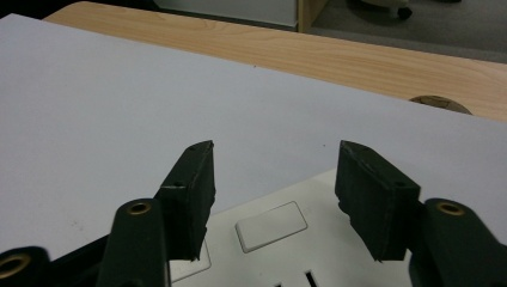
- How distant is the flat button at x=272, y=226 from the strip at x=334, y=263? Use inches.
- About 1.1 in.
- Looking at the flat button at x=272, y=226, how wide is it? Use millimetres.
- About 13 mm across.
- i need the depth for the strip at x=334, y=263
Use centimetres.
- About 10.1 cm from the camera.
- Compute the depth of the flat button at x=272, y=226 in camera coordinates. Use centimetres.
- Roughly 11.3 cm.
